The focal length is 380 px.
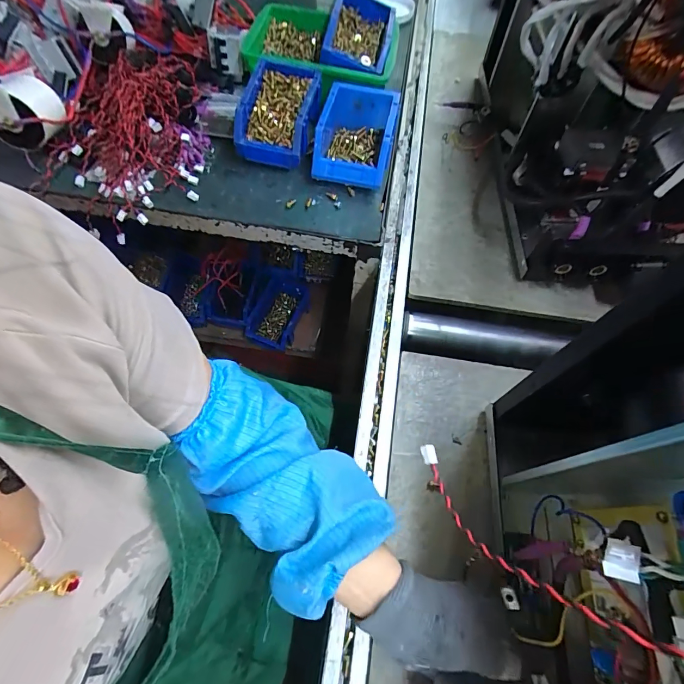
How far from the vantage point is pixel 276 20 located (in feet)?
2.183

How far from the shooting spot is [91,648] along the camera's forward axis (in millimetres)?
209

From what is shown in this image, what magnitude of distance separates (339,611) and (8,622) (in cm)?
28.2

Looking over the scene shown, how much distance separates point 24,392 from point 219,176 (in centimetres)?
49.7

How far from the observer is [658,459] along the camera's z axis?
277 mm

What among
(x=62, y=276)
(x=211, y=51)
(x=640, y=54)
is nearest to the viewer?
(x=62, y=276)

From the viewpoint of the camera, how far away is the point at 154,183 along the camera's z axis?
56.6cm

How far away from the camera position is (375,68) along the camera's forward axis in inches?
23.94

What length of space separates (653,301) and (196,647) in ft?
1.681

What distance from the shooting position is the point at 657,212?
1.495 feet

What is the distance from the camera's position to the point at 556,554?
13.44 inches

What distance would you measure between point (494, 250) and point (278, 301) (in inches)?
21.00

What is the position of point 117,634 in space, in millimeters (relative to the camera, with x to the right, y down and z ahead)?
(-131, 171, 223)

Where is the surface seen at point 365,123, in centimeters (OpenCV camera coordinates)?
(4.0, -37.0, 64.1)

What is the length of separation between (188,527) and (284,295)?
735 mm

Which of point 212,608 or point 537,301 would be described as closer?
point 212,608

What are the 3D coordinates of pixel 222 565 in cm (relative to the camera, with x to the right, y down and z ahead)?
(-13.6, 25.4, 43.4)

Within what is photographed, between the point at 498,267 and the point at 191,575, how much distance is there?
527 mm

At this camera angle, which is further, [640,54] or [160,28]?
[160,28]

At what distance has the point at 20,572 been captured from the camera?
0.583 ft

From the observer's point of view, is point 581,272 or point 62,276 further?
point 581,272

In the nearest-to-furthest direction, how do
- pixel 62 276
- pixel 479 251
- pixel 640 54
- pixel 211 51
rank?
pixel 62 276
pixel 640 54
pixel 479 251
pixel 211 51

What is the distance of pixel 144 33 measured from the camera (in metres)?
0.694
